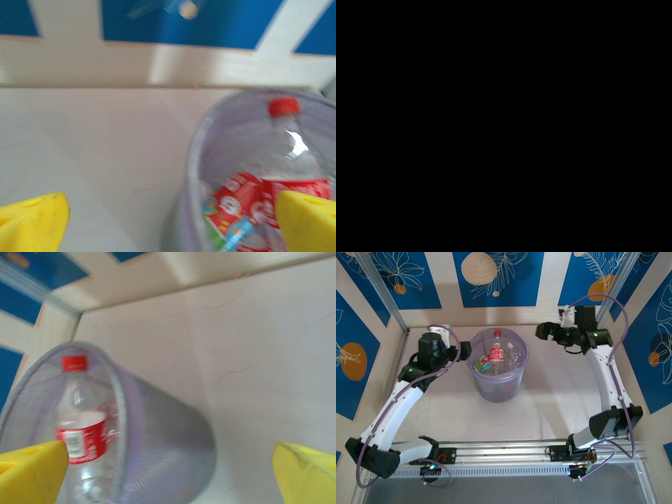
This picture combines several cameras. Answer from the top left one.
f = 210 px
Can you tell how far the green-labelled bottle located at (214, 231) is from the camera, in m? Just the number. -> 0.228
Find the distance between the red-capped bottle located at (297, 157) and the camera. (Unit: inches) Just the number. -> 8.8
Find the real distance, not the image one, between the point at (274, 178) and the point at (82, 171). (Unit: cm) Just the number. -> 34.7
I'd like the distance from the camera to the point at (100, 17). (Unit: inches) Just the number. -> 17.0
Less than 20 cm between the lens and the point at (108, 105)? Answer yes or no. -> No
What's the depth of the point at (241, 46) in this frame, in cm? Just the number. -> 56.0
